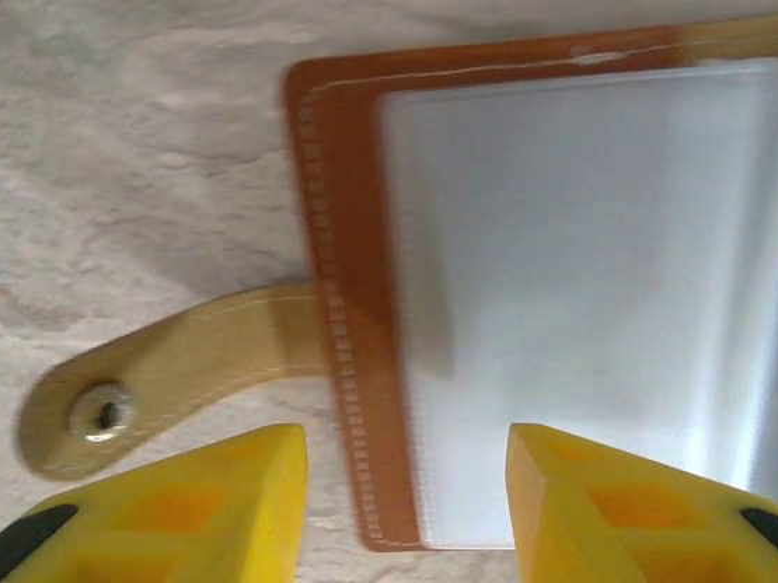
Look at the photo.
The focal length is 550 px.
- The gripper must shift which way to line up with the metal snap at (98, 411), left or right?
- The metal snap at (98, 411)? left.
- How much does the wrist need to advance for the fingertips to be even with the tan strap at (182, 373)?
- Looks like 2.5 centimetres.
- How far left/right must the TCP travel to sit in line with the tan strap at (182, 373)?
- Should be 4.8 centimetres left.
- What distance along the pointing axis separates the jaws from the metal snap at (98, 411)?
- 2.5 centimetres.
